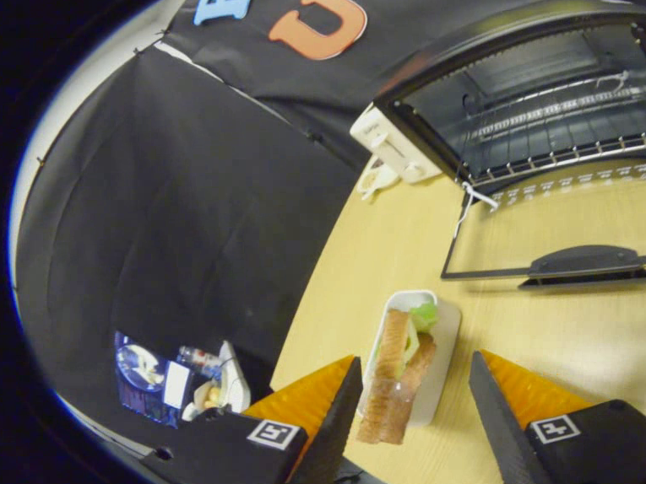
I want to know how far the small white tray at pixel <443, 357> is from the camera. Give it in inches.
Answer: 7.6 in
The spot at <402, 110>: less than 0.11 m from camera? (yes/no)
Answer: No
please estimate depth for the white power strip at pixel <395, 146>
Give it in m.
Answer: 0.362 m
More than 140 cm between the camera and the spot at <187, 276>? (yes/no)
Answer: No
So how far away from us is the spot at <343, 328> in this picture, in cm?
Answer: 35.9 cm
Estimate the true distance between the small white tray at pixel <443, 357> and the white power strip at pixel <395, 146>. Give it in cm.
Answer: 32.1 cm
